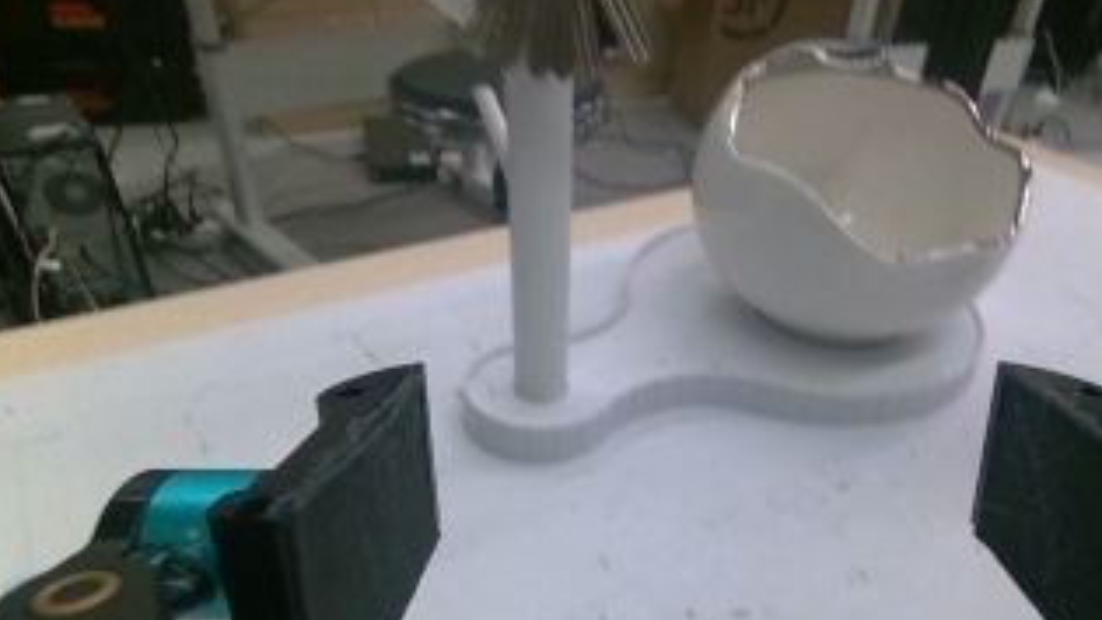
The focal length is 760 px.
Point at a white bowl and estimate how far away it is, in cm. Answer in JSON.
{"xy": [858, 183], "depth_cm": 37.0}
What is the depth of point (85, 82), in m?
2.13
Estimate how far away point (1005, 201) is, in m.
0.32
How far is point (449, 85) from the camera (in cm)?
105.0
